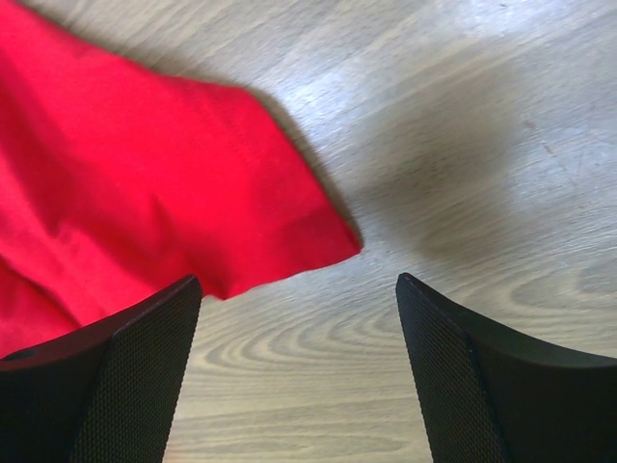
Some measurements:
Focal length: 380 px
| the spot at column 448, row 46 observed depth (mm) | 130 |
| farther of the spot at column 454, row 50 and the spot at column 383, row 441 | spot at column 383, row 441 |
| distance the spot at column 264, row 303 to the spot at column 531, row 282 (mm) | 127 |
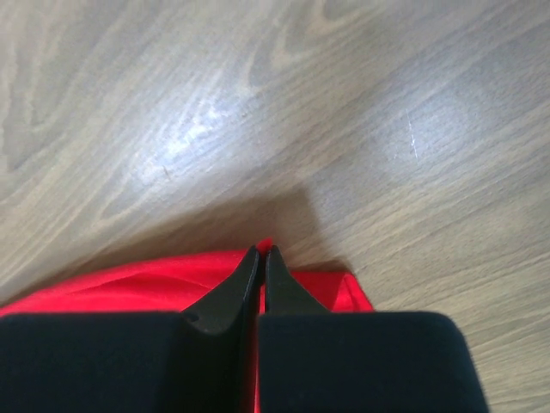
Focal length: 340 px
| the spot at column 349, row 126 observed depth (mm) | 167 |
| farther of the spot at column 363, row 60 and the spot at column 292, row 286 | spot at column 363, row 60 |
| distance the spot at column 323, row 260 to the spot at column 363, row 60 (mm) | 113 |
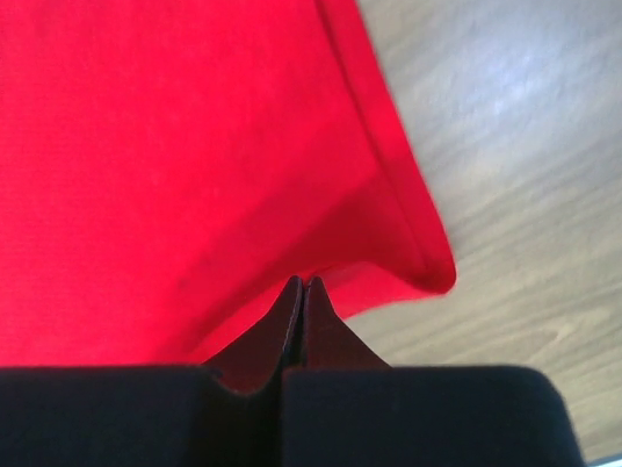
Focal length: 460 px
| the spot at column 154, row 252 observed depth (mm) | 254 |
| farther of the spot at column 328, row 412 and the spot at column 125, row 229 | spot at column 125, row 229 |
| distance the spot at column 154, row 252 to the spot at column 167, row 206 (mm) | 32 |
